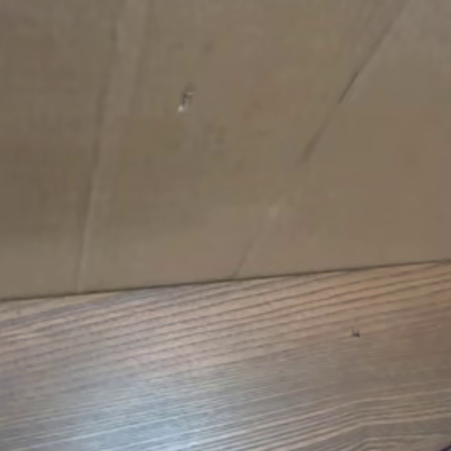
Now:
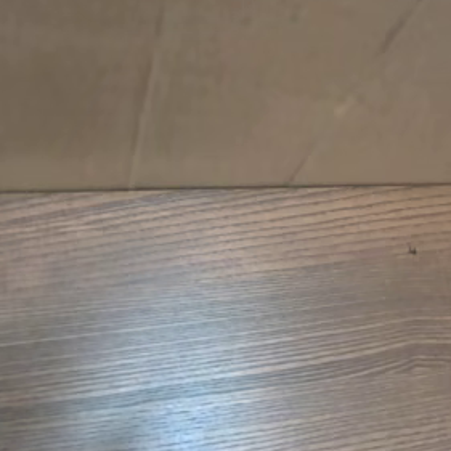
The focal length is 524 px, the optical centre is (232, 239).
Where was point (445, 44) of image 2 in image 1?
[358, 152]
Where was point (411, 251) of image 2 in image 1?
[355, 333]
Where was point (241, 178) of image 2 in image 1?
[187, 276]
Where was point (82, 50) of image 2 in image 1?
[25, 178]
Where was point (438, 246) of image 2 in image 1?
[380, 327]
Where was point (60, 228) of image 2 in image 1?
[9, 338]
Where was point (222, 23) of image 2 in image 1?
[154, 148]
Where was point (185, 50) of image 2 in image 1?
[122, 172]
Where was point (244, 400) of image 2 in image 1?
out of view
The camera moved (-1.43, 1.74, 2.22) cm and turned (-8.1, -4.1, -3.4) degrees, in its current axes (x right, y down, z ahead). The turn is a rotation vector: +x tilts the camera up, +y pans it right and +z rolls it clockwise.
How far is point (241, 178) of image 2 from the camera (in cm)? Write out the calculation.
Match in image 1: (187, 276)
Lens distortion: small
Without the rotation = (187, 276) rotated by (8.1, 4.1, 3.4) degrees = (225, 200)
Shift in y = 200 - 178 = 22 px
Pixels from centre = 200 - 239 = -39 px
Depth = (focal length × move down - pixels from centre × move ahead) / shift = (524 × 1.74 - (-39) × 2.22) / 22 = (911.76 - (-86.58)) / 22 = 998.34 / 22 = 45.4 cm
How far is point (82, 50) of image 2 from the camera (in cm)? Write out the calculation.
Match in image 1: (25, 178)
Lens distortion: small
Without the rotation = (25, 178) rotated by (8.1, 4.1, 3.4) degrees = (68, 92)
Shift in y = 92 - 50 = 42 px
Pixels from centre = 92 - 239 = -147 px
Depth = (focal length × move down - pixels from centre × move ahead) / shift = (524 × 1.74 - (-147) × 2.22) / 42 = (911.76 - (-326.34)) / 42 = 1238.1 / 42 = 29.5 cm
